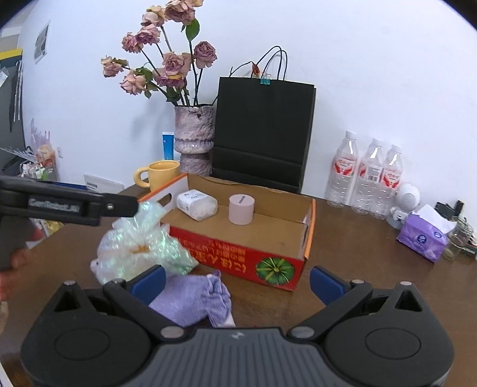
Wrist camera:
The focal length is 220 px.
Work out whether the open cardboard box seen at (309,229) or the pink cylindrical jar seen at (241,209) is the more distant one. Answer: the pink cylindrical jar
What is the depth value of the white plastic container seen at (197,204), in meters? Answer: 0.480 meters
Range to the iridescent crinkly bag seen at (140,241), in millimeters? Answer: 293 millimeters
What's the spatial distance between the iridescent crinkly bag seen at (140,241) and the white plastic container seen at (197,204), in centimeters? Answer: 20.2 centimeters
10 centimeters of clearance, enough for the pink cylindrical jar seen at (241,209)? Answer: yep
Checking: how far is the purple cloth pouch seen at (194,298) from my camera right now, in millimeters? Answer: 288 millimeters
